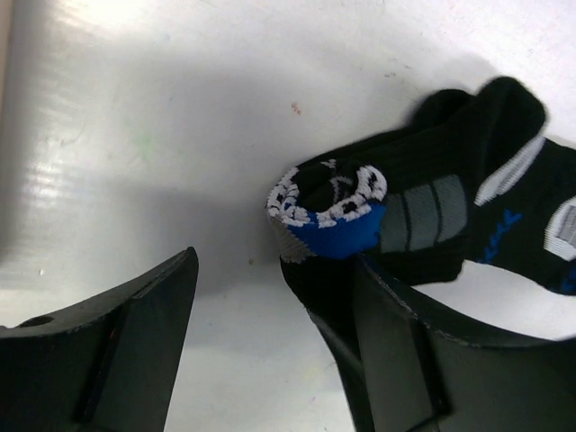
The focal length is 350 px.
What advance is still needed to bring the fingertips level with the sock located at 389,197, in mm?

About 19 mm, forward only.

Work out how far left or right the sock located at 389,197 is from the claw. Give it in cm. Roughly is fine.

That's 5 cm right.

